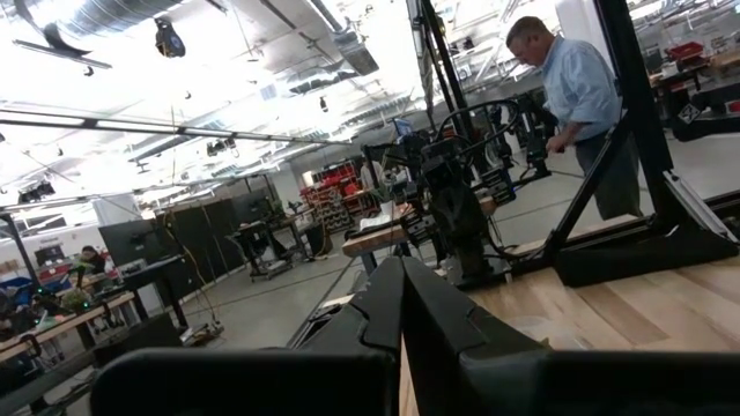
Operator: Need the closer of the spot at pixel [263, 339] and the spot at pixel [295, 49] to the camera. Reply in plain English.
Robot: The spot at pixel [263, 339] is nearer.
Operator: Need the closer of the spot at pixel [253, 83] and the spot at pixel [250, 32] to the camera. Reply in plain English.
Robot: The spot at pixel [250, 32] is nearer.
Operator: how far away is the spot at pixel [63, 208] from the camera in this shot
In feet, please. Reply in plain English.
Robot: The depth is 14.0 feet.
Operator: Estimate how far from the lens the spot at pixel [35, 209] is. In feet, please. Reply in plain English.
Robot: Its depth is about 13.5 feet.
